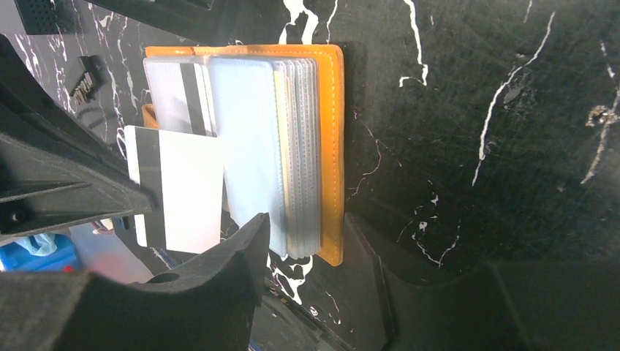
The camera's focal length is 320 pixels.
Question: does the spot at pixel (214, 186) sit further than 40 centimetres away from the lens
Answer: Nope

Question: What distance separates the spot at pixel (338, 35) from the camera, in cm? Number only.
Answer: 12.3

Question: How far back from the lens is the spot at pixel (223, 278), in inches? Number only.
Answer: 2.9

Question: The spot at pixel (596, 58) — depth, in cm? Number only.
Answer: 8.1

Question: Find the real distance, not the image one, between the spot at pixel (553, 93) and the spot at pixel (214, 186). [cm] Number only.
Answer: 16.2

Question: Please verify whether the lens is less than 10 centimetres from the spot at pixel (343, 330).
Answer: Nope

